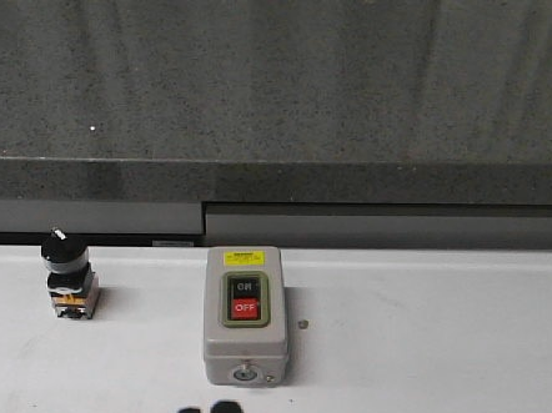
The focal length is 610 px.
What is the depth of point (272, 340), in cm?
41.0
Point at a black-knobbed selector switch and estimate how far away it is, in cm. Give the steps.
Position in the image: (73, 281)
Edges: (48, 278), (91, 270)
Size in the image = √((91 - 48)² + (278 - 270)²) = 44 px
Real size ≈ 3.3 cm
Distance from the camera = focal length · real size / size in the image = 610 · 3.3 / 44 = 45.8 cm
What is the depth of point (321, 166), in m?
0.479
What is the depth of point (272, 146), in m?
0.498
